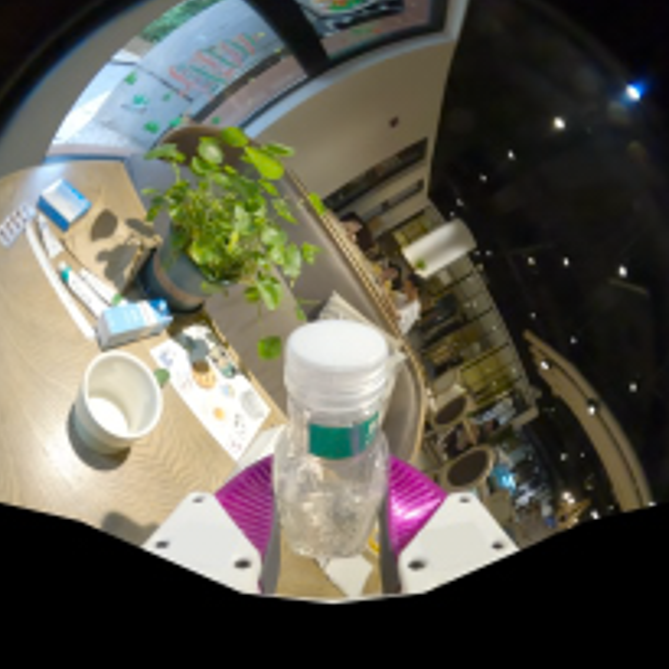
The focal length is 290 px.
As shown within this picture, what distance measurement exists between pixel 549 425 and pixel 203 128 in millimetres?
7529

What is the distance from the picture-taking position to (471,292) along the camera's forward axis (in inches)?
220.36

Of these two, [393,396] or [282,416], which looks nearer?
[282,416]

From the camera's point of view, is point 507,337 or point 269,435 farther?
point 507,337

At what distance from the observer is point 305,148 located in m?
1.838

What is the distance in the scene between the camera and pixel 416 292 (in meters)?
2.712

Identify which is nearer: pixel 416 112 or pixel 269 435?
pixel 269 435

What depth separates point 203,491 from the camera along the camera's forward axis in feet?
1.001

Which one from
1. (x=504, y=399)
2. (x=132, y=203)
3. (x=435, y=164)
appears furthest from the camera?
(x=504, y=399)

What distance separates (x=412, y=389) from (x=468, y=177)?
12.080ft

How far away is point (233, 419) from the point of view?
42.5 cm

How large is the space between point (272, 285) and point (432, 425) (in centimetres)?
280.6

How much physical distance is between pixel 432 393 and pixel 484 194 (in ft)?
9.900

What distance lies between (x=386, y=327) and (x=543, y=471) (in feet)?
19.027

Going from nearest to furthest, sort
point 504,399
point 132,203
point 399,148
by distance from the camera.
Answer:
point 132,203
point 399,148
point 504,399

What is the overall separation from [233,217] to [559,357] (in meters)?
5.500

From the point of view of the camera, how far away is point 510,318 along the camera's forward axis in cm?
528.2

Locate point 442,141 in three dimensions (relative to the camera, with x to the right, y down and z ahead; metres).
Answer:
(1.464, -2.646, 3.015)

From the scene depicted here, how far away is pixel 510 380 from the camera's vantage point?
5643mm

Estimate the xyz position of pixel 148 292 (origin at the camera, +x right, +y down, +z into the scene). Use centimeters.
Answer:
(-29.3, -7.0, 37.7)

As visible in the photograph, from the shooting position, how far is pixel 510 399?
5.646m

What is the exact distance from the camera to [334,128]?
1758mm

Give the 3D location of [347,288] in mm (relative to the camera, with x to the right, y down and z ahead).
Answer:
(64, -226, 1394)
